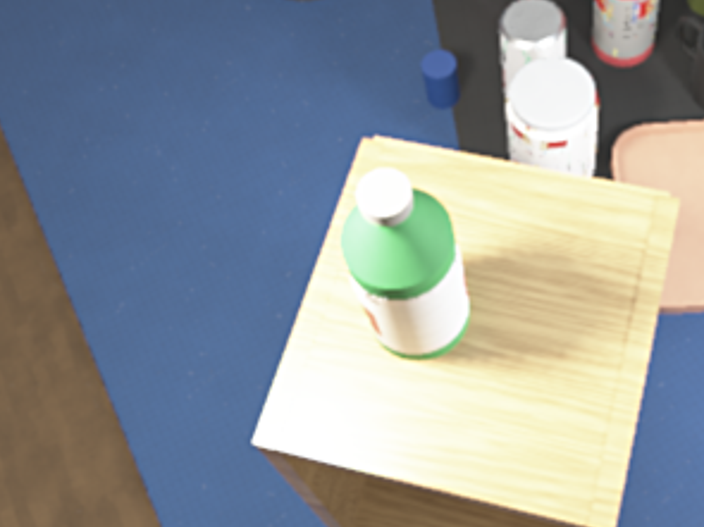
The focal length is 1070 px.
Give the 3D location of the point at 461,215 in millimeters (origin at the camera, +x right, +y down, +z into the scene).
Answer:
(81, -35, 777)

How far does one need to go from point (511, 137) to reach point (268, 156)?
0.946 ft

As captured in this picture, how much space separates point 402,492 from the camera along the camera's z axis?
3.233ft

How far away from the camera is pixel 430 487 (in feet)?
2.29

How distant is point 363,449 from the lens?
2.344 feet

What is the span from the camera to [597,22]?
1130 mm

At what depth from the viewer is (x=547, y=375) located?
2.341 feet

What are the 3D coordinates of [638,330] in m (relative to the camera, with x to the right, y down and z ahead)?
(0.195, 0.046, 0.715)

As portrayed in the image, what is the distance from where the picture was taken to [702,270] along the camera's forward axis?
103.9 centimetres

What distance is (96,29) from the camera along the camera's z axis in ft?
4.30

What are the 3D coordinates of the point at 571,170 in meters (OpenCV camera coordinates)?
(0.220, -0.093, 1.052)

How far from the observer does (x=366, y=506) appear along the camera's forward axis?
986 millimetres

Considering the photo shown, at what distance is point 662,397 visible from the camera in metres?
1.00
